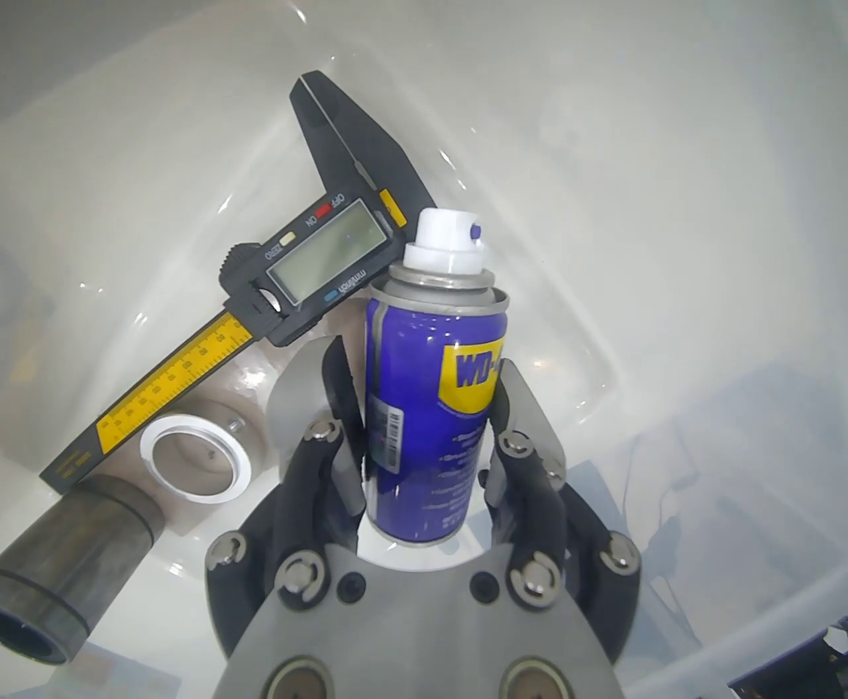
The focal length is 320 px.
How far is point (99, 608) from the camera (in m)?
0.122
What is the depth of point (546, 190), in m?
0.114
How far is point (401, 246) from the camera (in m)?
0.104
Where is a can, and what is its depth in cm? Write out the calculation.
Position in the image: (430, 411)
Edges: (366, 400), (487, 410)
Apparent span = sqrt((487 - 366)**2 + (410 - 400)**2) = 121 px
Physical span ~ 4.1 cm
Distance = focal length * physical span / apparent span = 320 * 4.1 / 121 = 10.8 cm
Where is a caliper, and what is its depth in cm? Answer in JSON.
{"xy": [285, 279], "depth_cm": 10.6}
